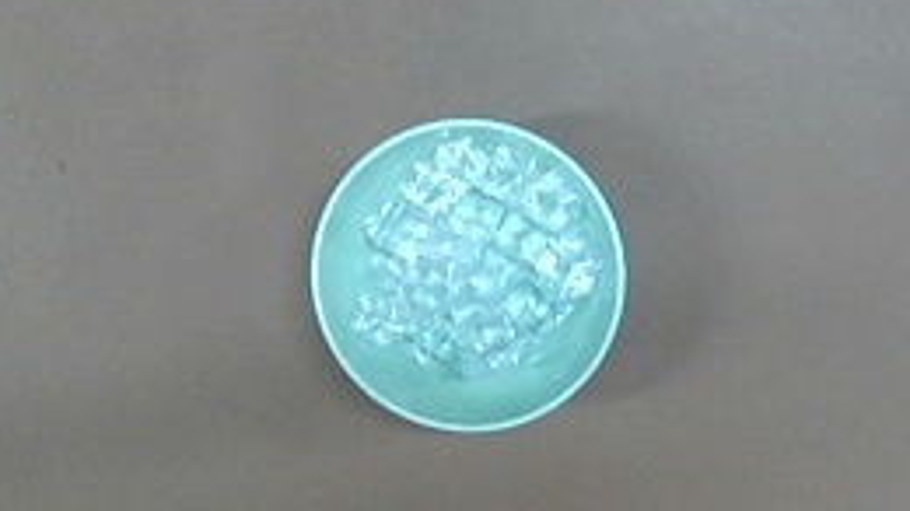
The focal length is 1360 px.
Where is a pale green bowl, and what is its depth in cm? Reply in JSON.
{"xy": [323, 281], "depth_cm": 57.9}
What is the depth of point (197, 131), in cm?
61.7
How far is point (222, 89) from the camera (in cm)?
61.4
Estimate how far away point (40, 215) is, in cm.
62.5
